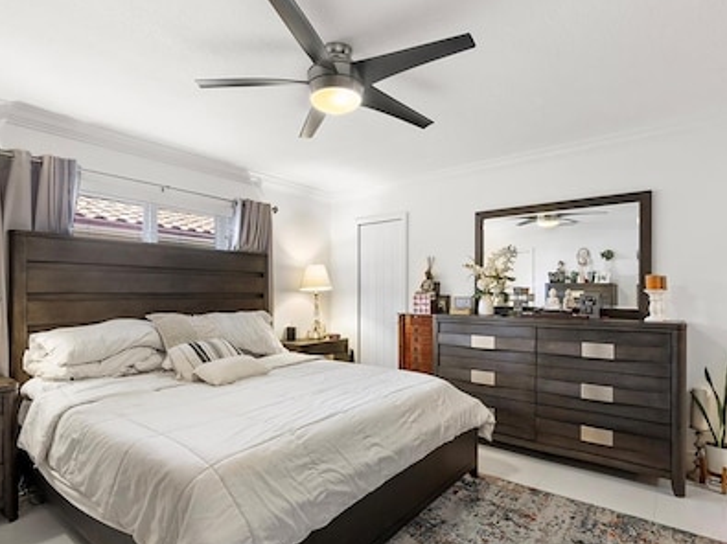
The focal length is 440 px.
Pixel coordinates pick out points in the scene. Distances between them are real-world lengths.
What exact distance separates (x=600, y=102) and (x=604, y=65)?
20.3 inches

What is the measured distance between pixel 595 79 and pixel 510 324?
172 centimetres

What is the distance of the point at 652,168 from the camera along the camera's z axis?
3413 mm

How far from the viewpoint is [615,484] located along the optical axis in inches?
116

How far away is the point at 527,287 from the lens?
389 centimetres

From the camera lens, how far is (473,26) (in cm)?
213

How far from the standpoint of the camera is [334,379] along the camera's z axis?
279 centimetres

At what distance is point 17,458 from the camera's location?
2.41 metres

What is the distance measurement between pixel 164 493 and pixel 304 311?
3.59 m

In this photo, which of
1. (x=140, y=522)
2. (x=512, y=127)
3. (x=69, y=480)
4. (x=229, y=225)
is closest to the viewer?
(x=140, y=522)

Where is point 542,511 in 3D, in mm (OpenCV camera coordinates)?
(1040, 1416, 2530)

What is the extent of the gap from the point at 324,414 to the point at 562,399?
2036 millimetres

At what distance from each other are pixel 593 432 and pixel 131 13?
11.9 feet

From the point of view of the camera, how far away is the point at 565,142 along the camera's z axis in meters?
3.67

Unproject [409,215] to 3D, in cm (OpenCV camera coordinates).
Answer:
(47, -57, 474)

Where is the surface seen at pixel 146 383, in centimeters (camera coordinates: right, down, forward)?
(-132, 68, 260)

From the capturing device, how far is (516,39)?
2232 mm

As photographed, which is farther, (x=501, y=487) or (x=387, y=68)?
(x=501, y=487)

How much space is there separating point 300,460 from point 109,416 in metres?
1.01

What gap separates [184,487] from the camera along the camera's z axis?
1.41 m

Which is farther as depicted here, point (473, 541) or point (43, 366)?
point (43, 366)

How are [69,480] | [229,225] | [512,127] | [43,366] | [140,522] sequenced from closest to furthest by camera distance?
[140,522] → [69,480] → [43,366] → [512,127] → [229,225]

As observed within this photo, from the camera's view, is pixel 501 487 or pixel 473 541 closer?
pixel 473 541
